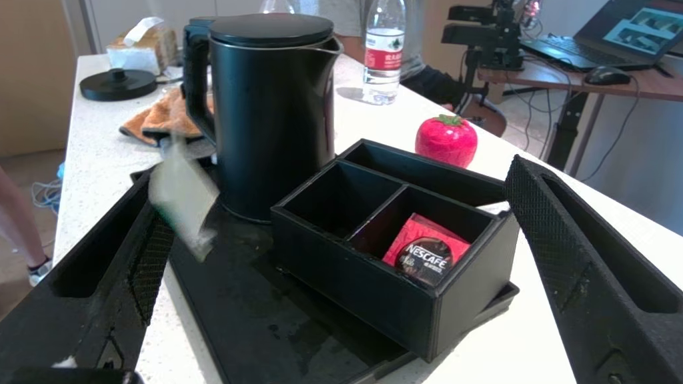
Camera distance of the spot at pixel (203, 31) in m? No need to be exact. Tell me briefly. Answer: Depth: 0.44 metres.
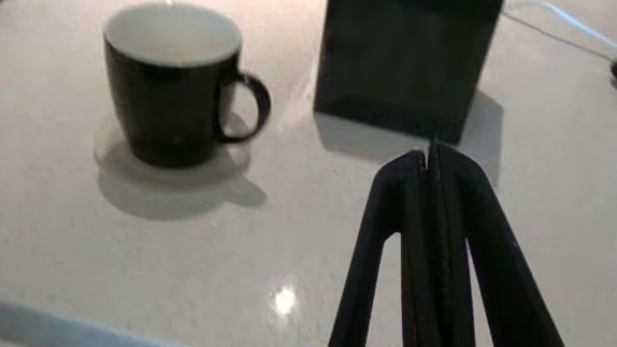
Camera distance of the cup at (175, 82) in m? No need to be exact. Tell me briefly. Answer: Depth: 0.45 metres.
